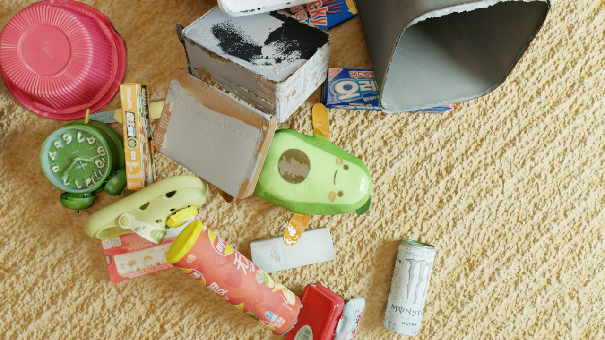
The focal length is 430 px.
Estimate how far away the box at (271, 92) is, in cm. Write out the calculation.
Edges: (279, 11), (183, 166)
Physical span across the line of sight: about 25.8 cm
Span in pixels = sqrt((279 - 183)^2 + (166 - 11)^2) = 182 px
Depth = focal length * physical span / span in pixels = 430 * 25.8 / 182 = 61.0 cm
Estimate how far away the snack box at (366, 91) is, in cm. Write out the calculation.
Edges: (320, 97), (453, 104)
Physical span across the line of sight: about 21.4 cm
Span in pixels = sqrt((453 - 320)^2 + (104 - 97)^2) = 133 px
Depth = focal length * physical span / span in pixels = 430 * 21.4 / 133 = 69.2 cm
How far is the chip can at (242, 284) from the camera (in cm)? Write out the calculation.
Edges: (176, 237), (298, 317)
Physical span across the line of sight: about 21.9 cm
Span in pixels = sqrt((298 - 176)^2 + (317 - 237)^2) = 146 px
Depth = focal length * physical span / span in pixels = 430 * 21.9 / 146 = 64.5 cm
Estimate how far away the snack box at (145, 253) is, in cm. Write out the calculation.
Edges: (101, 243), (197, 217)
Physical span across the line of sight: about 15.8 cm
Span in pixels = sqrt((197 - 101)^2 + (243 - 217)^2) = 99 px
Depth = focal length * physical span / span in pixels = 430 * 15.8 / 99 = 68.6 cm
